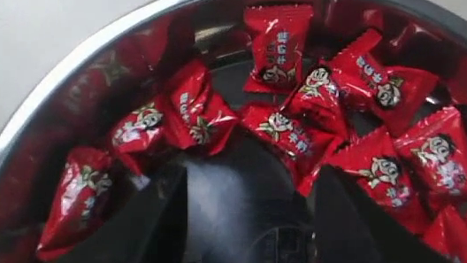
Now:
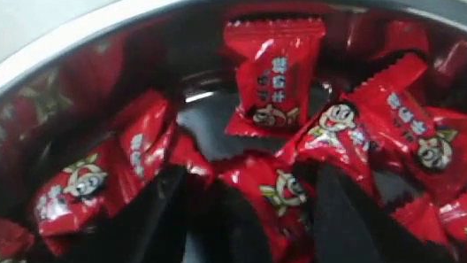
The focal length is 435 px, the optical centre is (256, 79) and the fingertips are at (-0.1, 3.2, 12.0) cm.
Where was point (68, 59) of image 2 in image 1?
[123, 42]
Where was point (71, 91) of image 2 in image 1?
[128, 63]
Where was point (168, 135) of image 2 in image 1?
[206, 92]
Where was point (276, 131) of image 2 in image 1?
[279, 87]
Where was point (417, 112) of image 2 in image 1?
[376, 67]
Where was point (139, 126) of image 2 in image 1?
[185, 86]
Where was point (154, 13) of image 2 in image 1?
[188, 4]
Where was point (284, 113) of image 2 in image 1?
[285, 73]
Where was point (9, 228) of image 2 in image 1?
[93, 153]
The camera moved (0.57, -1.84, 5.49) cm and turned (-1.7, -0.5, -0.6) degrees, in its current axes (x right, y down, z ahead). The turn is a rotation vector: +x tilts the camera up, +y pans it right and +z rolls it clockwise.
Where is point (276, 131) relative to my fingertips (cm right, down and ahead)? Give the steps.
In image 1: (279, 87)
Lens distortion: small
Without the rotation = (279, 87) rotated by (1.7, 0.5, 0.6) degrees = (283, 74)
Shift in y = 74 - 131 = -57 px
Pixels from centre = 74 - 79 = -5 px
Depth = (focal length * move down - pixels from centre * move ahead) / shift = (435 * (-1.84) - (-5) * 5.49) / (-57) = (-800.4 - (-27.45)) / (-57) = -772.95 / (-57) = 13.6 cm
Right of the camera = (x - centre x) * depth / focal length = (276 - 256) * 13.6 / 435 = 0.6 cm
Down from the camera = (y - centre y) * depth / focal length = (131 - 79) * 13.6 / 435 = 1.6 cm
Offset = (right, down, depth) - fingertips = (0.6, 1.6, 13.6) - (-0.1, 3.2, 12.0) = (0.7, -1.6, 1.6) cm
Between the fingers? no
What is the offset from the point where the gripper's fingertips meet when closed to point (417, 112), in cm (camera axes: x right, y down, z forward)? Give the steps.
In image 1: (376, 67)
Lens distortion: small
Without the rotation = (376, 67) rotated by (1.7, 0.5, 0.6) degrees = (380, 55)
Shift in y = 55 - 112 = -57 px
Pixels from centre = 55 - 79 = -24 px
Depth = (focal length * move down - pixels from centre * move ahead) / shift = (435 * (-1.84) - (-24) * 5.49) / (-57) = (-800.4 - (-131.76)) / (-57) = -668.64 / (-57) = 11.7 cm
Right of the camera = (x - centre x) * depth / focal length = (417 - 256) * 11.7 / 435 = 4.3 cm
Down from the camera = (y - centre y) * depth / focal length = (112 - 79) * 11.7 / 435 = 0.9 cm
Offset = (right, down, depth) - fingertips = (4.3, 0.9, 11.7) - (-0.1, 3.2, 12.0) = (4.4, -2.3, -0.3) cm
Between the fingers? no
